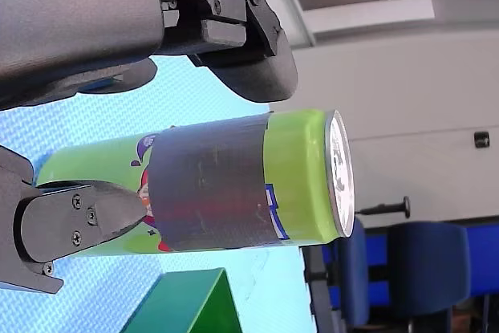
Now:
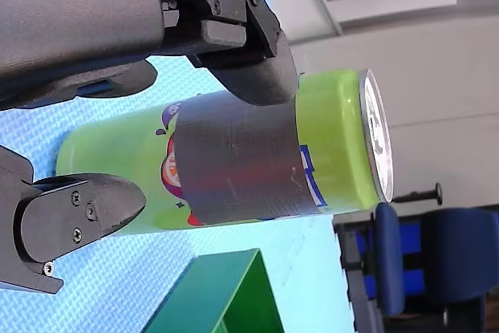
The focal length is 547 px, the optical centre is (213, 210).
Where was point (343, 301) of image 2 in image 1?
[306, 314]
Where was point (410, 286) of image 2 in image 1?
[375, 298]
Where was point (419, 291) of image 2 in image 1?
[384, 303]
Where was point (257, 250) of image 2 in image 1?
[223, 270]
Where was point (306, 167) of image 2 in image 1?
[270, 204]
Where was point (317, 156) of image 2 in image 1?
[281, 194]
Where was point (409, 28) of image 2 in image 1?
[384, 41]
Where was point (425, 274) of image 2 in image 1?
[391, 286]
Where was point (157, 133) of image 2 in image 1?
[132, 164]
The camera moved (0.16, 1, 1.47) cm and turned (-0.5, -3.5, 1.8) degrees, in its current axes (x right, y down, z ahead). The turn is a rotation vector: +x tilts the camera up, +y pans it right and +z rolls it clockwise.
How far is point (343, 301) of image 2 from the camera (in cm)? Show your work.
Same point in image 1: (306, 314)
Lens distortion: too large to triangulate
Depth ≈ 71.6 cm
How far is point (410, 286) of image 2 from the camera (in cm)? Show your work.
Same point in image 1: (375, 298)
Lens distortion: too large to triangulate
Depth ≈ 277.2 cm
